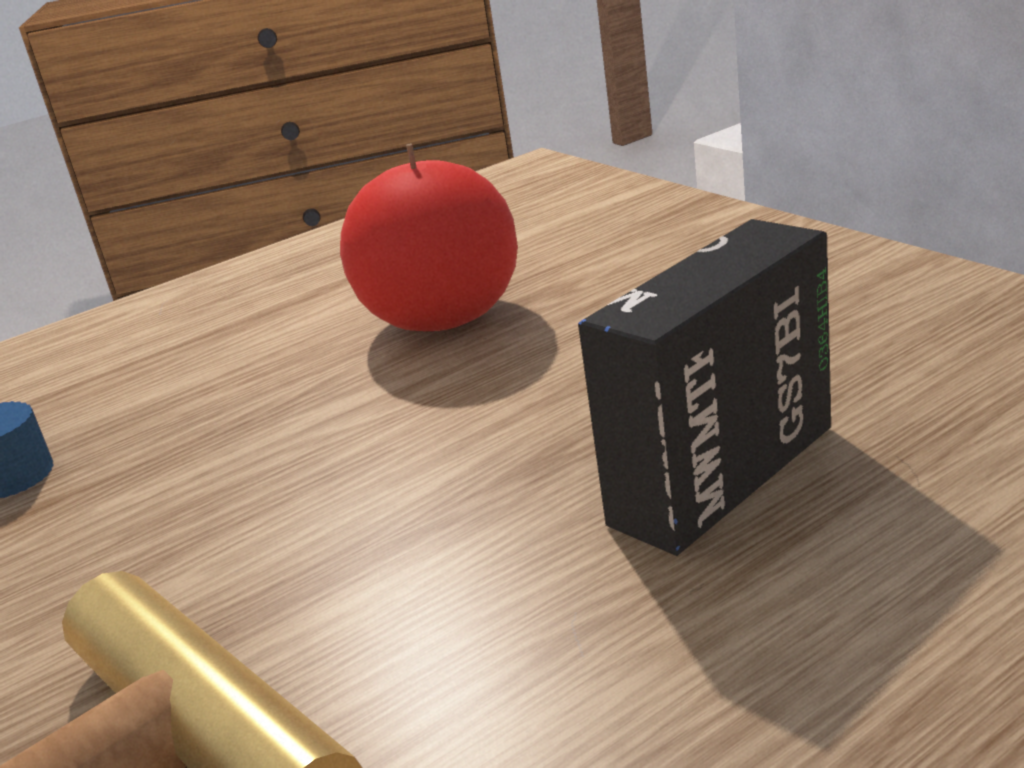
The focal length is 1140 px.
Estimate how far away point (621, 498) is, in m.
0.343
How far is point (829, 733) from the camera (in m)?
0.270
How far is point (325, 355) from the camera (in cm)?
49.7
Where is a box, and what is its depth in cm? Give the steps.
Position in the image: (709, 380)
Endpoints: (698, 250), (733, 508)
Size in the image = sqrt((733 - 698)**2 + (508 - 250)**2) = 260 px
Physical size ~ 8.0 cm
Distance = focal length * physical size / size in the image = 1140 * 8.0 / 260 = 35.1 cm
